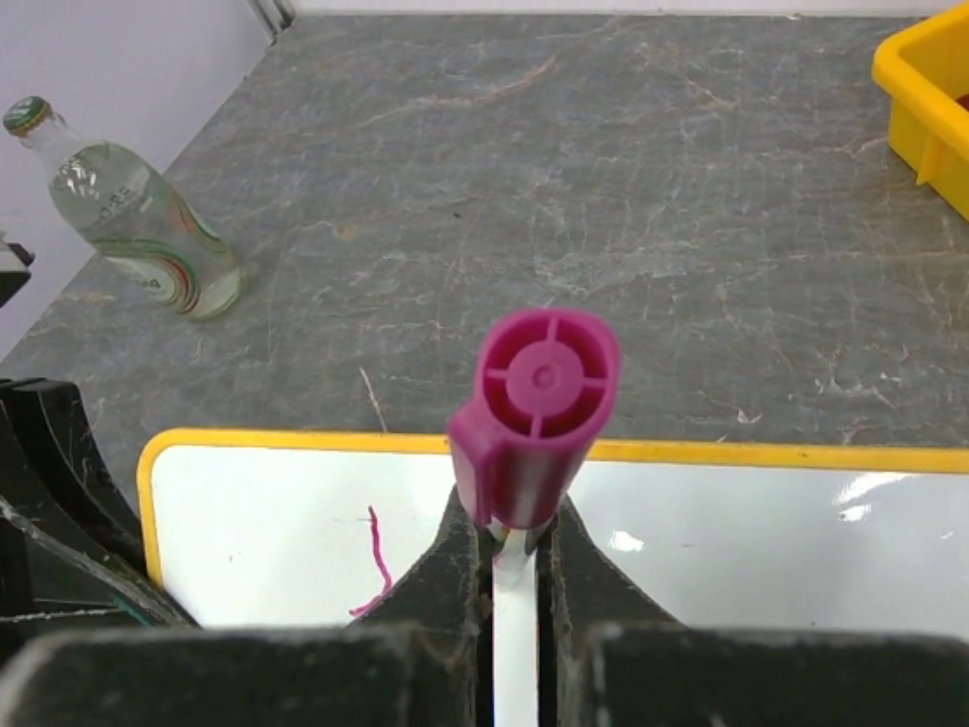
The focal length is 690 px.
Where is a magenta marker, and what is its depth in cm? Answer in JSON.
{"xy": [536, 411], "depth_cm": 6.1}
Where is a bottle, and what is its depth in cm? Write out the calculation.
Pixel: (114, 200)
Edges: (86, 240), (154, 172)
Apparent size = √((154 − 86)² + (240 − 172)²) = 96 px
Real size ≈ 6.2 cm
Distance from the camera = focal length × real size / apparent size = 690 × 6.2 / 96 = 44.6 cm
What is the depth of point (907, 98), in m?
0.35
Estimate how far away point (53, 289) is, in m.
0.60
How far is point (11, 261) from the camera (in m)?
0.24
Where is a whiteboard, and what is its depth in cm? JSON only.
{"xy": [962, 546], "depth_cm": 16.8}
